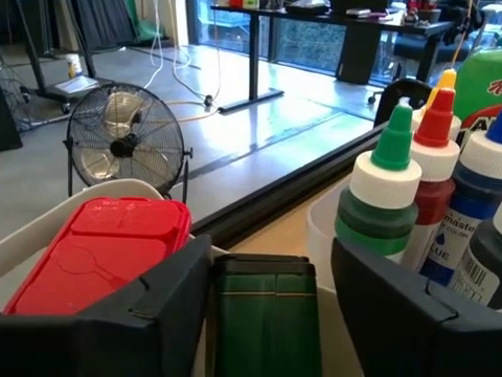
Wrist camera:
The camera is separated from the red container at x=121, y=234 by 5 inches.
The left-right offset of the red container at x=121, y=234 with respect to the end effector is 2 inches left.
